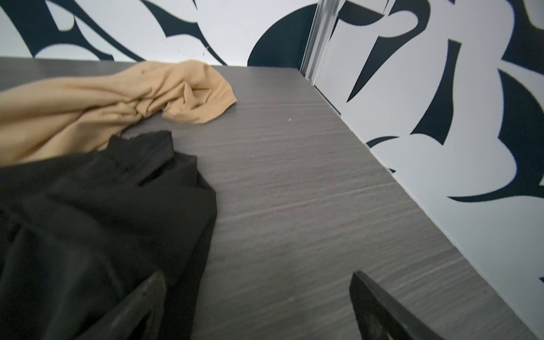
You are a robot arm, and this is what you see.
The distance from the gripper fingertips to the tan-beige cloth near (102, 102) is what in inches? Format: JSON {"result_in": 8.8}
